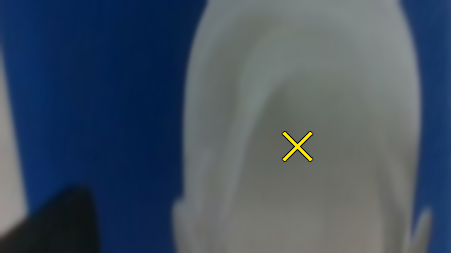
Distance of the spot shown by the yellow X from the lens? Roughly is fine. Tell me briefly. Roughly 13 centimetres.
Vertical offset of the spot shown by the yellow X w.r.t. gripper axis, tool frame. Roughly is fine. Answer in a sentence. It's 1 centimetre up.
